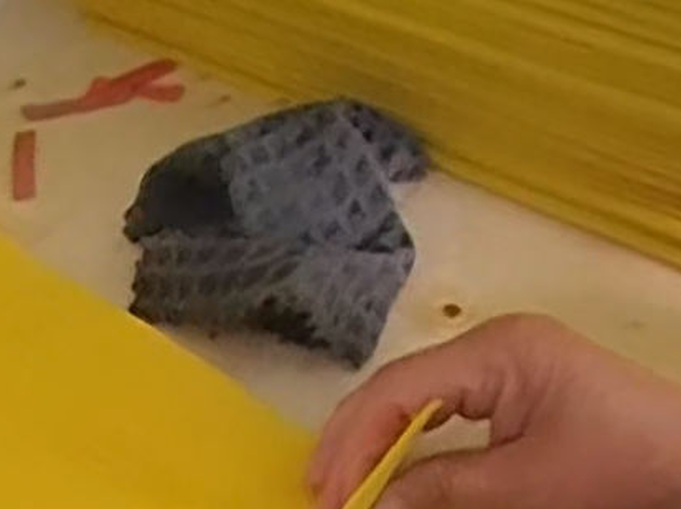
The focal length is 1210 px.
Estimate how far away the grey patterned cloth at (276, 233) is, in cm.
49.9
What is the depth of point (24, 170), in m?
0.560
